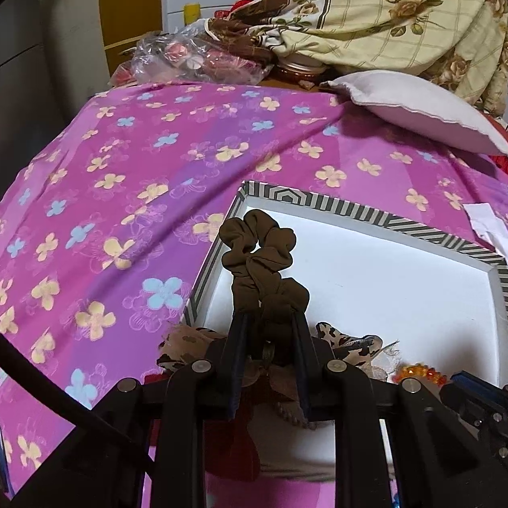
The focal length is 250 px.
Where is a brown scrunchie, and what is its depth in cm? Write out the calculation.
Position in the image: (258, 282)
Endpoints: (233, 295), (295, 281)
Span in pixels = √((295 − 233)² + (295 − 281)²) = 64 px
Real span ≈ 3.4 cm
Depth = focal length × real span ÷ span in pixels = 250 × 3.4 ÷ 64 = 13.3 cm
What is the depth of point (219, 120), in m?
0.36
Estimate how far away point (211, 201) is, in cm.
25.4
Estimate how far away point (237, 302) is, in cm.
12.3
